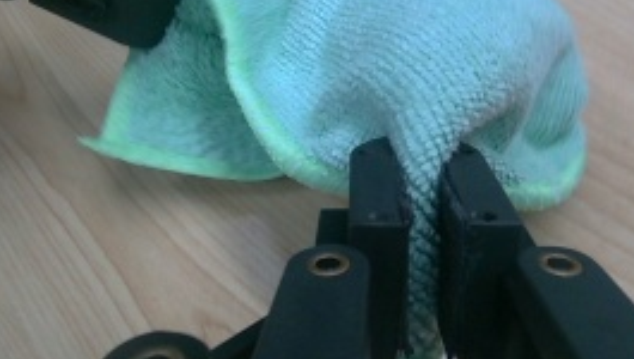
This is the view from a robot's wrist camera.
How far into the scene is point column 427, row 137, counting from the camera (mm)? The depth is 93 millimeters.
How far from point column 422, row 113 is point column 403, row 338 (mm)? Best guess: 40 millimeters.
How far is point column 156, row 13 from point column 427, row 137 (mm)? About 113 millimeters, straight-line.
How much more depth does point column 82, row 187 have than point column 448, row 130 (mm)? 104 millimeters behind.
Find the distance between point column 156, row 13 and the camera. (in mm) Close to 168 millimeters.
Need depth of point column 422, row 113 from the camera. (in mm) Close to 94 millimeters.
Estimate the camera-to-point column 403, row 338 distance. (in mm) That's 80 millimeters.
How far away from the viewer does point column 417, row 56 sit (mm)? Around 100 millimeters.
